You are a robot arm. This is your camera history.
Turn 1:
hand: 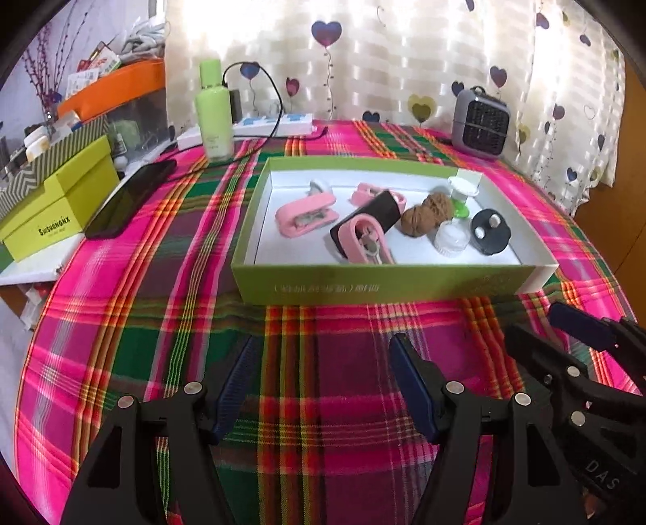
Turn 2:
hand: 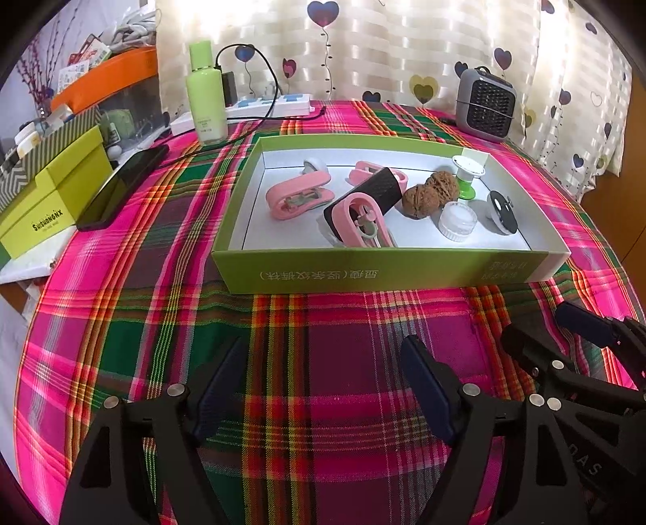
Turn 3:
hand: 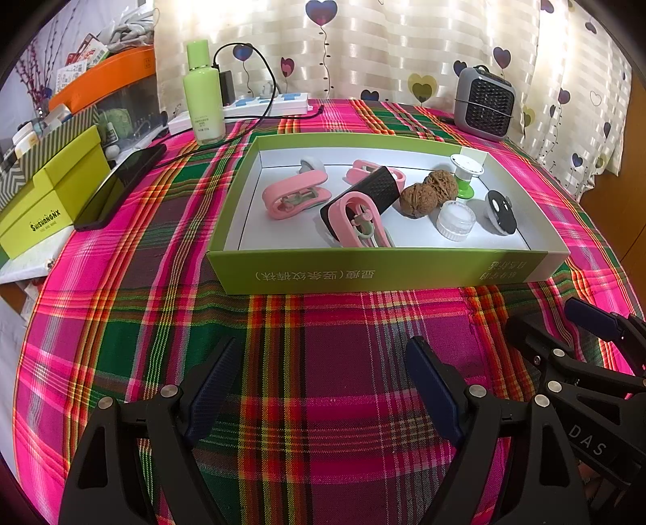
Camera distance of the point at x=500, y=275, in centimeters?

13.0 centimeters

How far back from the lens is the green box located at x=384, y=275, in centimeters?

12.4 centimeters

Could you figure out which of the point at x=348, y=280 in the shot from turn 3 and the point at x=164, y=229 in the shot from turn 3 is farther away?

the point at x=164, y=229 in the shot from turn 3

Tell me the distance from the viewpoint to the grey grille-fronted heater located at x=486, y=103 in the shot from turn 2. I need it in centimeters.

28.3 centimeters

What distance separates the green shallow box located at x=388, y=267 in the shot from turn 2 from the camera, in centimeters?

11.9 centimeters

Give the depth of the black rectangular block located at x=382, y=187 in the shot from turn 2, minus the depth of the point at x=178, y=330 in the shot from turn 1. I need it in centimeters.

2.8 centimeters

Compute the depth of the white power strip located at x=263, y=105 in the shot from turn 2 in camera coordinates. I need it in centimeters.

32.7 centimeters

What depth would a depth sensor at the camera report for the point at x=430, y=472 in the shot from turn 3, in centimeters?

7.8 centimeters

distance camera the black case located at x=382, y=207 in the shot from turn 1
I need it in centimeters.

18.3 centimeters

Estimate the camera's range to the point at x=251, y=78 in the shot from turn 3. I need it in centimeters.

41.0 centimeters

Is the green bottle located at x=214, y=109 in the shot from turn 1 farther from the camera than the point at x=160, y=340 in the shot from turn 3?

yes

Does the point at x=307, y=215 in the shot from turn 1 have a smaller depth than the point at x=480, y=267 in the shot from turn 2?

no

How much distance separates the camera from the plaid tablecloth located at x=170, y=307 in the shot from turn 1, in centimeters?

14.7 centimeters

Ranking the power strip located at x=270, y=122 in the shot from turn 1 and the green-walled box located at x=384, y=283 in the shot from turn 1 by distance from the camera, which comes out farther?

the power strip

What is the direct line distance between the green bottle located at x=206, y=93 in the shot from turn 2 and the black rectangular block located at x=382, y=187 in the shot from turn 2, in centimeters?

25.9 centimeters

